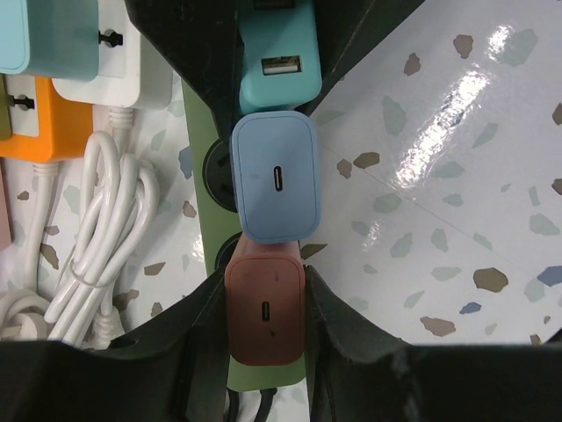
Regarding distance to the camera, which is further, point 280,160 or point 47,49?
point 47,49

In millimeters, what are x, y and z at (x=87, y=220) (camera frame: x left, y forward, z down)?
(110, 187, 4)

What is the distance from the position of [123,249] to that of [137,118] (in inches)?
3.02

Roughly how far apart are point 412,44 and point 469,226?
10.0 centimetres

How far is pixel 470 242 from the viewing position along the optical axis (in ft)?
0.617

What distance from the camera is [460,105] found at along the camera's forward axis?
0.559 ft

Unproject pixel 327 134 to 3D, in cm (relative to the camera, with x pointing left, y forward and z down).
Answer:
(-2.2, 18.5, -4.3)

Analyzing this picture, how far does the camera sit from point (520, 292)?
0.626 ft

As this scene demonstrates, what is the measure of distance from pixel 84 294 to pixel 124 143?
0.089m

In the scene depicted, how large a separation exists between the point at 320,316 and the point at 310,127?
0.054m

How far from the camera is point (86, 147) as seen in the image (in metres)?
0.185

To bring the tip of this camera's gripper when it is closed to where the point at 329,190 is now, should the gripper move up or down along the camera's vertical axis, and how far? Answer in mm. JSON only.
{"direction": "up", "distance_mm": 38}

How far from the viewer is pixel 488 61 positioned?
163 mm

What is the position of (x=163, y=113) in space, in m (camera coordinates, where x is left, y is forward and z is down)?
(0.071, 0.197, -0.058)

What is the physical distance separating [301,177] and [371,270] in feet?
0.380

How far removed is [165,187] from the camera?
8.24 inches

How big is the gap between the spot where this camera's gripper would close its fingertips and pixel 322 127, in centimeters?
8.4

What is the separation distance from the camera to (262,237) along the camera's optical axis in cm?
11.0

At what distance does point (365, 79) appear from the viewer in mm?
174

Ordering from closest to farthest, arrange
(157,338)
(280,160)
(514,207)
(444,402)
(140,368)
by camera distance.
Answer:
(444,402), (140,368), (157,338), (280,160), (514,207)

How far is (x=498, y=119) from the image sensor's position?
0.169m

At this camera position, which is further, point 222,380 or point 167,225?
point 167,225

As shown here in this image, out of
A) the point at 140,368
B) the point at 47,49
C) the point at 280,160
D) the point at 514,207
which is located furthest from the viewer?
the point at 514,207

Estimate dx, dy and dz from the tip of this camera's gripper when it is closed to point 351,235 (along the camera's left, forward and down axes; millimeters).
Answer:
(-46, 50, -12)

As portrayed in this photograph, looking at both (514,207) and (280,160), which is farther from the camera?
(514,207)

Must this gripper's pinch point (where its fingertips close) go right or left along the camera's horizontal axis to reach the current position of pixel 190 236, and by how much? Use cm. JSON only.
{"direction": "left", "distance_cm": 5.2}

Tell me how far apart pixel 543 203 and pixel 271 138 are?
0.518 ft
